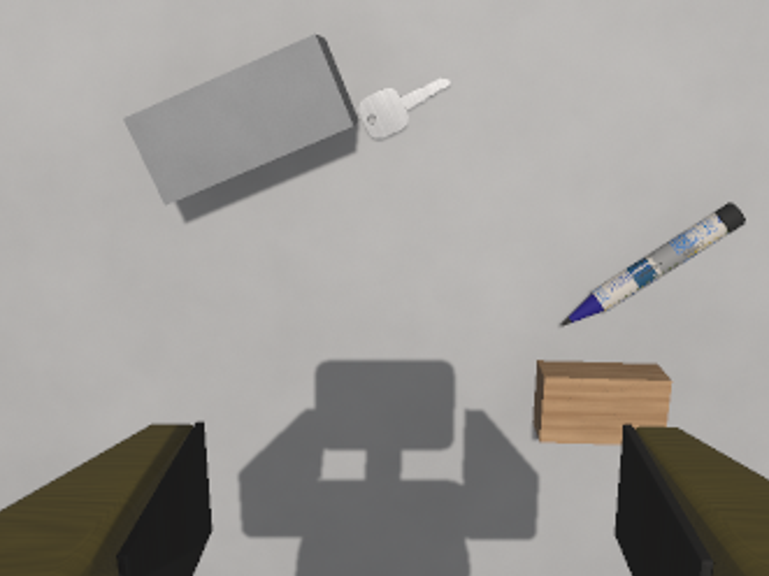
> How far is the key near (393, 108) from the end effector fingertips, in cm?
26.0
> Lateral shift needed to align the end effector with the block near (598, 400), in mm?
83 to the right
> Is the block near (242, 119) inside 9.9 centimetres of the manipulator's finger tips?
No.
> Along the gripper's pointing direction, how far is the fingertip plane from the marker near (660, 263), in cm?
24.8
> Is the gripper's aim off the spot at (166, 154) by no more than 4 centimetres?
No.
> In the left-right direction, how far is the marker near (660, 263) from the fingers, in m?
0.108 to the right
